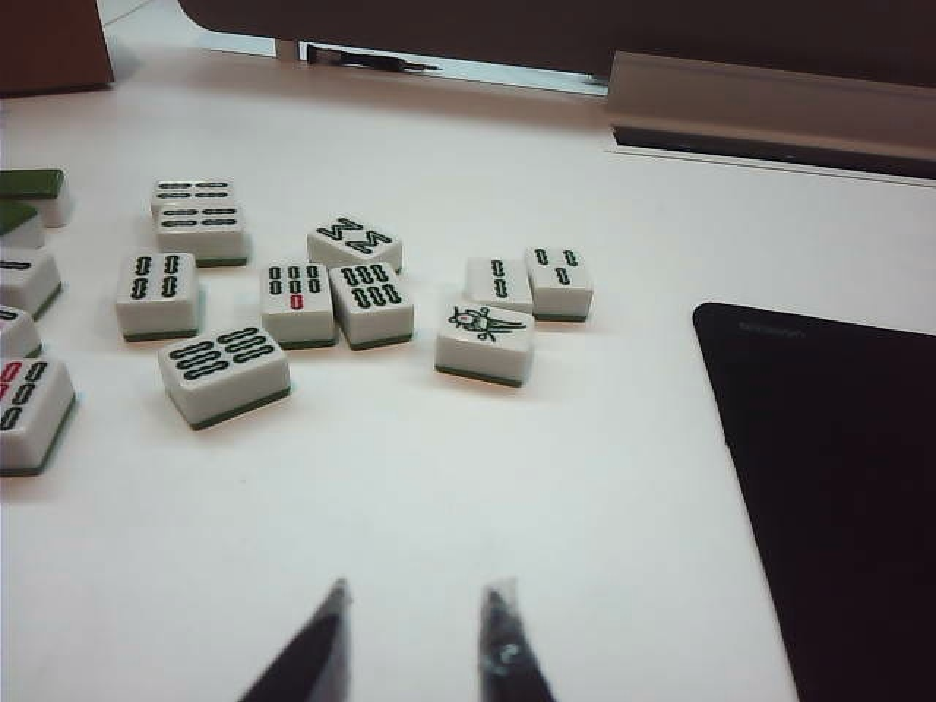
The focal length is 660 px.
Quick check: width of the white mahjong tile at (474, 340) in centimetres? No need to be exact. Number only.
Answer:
4
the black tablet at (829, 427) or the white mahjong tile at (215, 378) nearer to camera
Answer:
white mahjong tile
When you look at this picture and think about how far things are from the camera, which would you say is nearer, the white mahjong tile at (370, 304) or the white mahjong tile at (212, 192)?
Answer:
white mahjong tile at (370, 304)
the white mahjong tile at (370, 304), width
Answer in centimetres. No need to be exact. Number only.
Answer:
4
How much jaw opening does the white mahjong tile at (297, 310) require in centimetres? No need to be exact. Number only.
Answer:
3
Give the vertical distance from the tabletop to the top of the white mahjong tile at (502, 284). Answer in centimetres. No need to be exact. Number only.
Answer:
2
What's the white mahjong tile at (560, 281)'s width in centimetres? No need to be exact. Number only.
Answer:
3
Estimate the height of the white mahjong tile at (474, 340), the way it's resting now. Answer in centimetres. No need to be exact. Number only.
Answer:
2
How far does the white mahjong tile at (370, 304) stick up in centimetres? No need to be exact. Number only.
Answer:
2
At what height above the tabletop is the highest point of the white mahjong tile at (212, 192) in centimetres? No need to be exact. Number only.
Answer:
2
